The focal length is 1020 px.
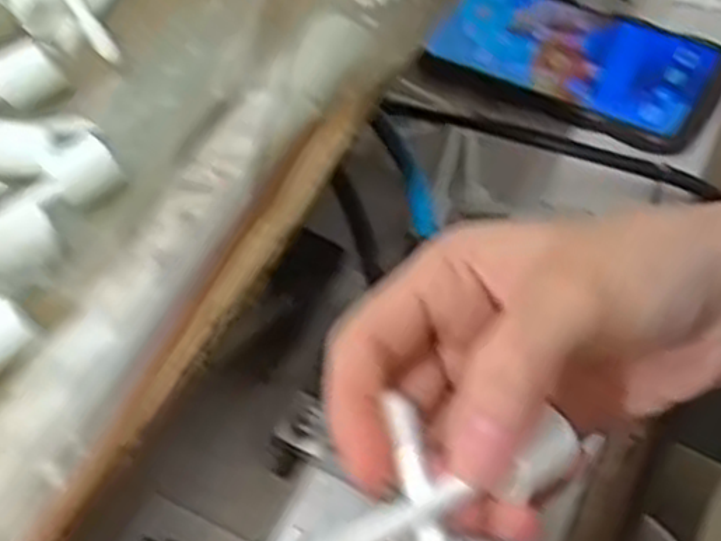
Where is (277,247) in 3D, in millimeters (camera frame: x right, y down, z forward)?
(-27, -8, 346)

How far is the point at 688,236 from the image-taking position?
26.0 centimetres

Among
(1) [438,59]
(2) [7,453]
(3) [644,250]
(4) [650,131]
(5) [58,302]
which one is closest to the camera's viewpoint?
(3) [644,250]

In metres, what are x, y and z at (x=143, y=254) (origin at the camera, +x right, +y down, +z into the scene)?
(-0.065, -0.005, 0.322)

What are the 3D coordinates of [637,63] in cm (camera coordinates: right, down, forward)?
(15.4, -11.5, 55.5)

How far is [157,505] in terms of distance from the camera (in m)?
0.381

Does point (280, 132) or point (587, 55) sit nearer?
point (280, 132)

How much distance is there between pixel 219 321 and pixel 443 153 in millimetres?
236

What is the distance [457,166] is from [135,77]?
0.615 ft

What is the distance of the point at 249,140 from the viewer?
1.140ft

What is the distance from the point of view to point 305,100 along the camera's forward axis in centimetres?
35.8

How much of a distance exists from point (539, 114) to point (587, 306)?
13.01 inches

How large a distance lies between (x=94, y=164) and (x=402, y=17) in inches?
4.77

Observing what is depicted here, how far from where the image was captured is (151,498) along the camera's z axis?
38.1 centimetres

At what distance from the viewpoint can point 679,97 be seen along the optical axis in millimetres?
534

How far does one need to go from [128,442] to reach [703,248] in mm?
172

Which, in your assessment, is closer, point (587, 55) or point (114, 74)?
point (114, 74)

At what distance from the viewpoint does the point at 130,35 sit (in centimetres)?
41.2

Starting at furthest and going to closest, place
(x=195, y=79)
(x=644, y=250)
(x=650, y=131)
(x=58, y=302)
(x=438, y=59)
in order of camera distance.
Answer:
(x=438, y=59) → (x=650, y=131) → (x=195, y=79) → (x=58, y=302) → (x=644, y=250)

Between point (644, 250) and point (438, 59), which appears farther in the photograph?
point (438, 59)

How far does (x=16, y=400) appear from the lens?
30.5 centimetres

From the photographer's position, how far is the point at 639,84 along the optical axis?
0.546m
